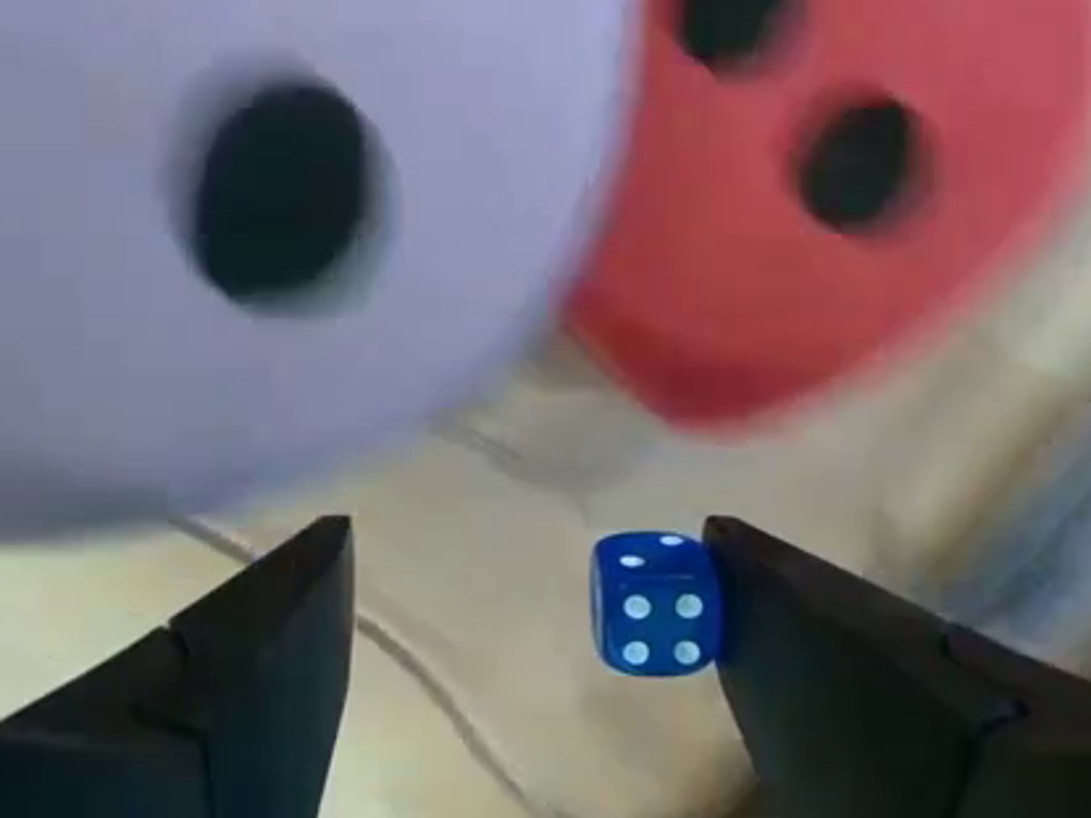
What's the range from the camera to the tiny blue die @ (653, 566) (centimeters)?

Around 9.8 cm

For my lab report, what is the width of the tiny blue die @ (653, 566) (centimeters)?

Around 1.5 cm

